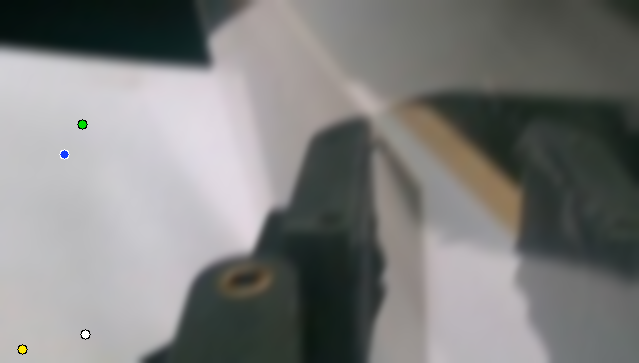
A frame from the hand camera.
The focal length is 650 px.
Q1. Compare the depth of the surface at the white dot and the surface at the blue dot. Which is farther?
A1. The surface at the blue dot.

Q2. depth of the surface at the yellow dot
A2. Roughly 32.5 cm.

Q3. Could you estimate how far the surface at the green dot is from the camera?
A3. Roughly 49.5 cm.

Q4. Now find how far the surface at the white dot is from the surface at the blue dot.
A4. Roughly 16.0 cm.

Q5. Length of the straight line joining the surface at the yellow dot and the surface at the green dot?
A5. Roughly 21.0 cm.

